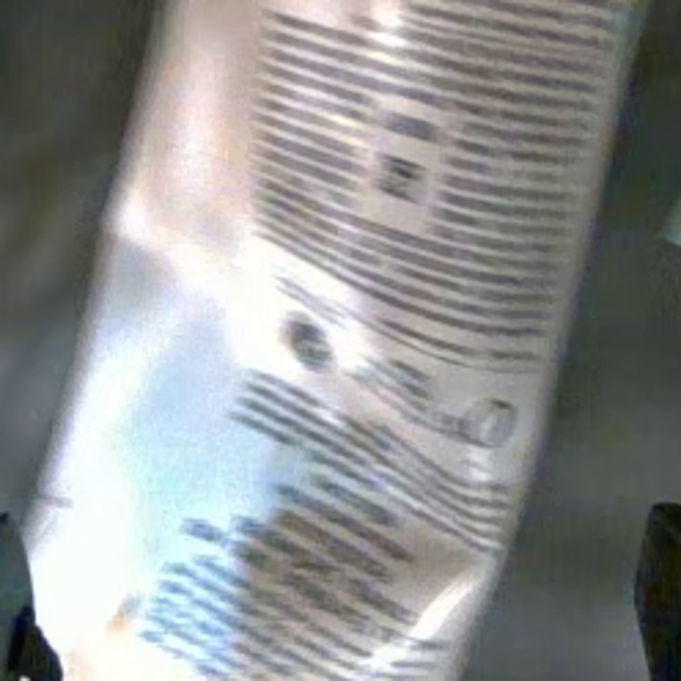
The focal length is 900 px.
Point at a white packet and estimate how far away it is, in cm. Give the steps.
Position in the image: (352, 212)
Opposite edges: (124, 177), (575, 287)
Apparent size = √((575 − 124)² + (287 − 177)²) = 464 px
Actual size ≈ 6.8 cm
Distance = focal length × actual size ÷ apparent size = 900 × 6.8 ÷ 464 = 13.2 cm
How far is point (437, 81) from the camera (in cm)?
11.6
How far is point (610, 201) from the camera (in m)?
0.121
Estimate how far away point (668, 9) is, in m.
0.115
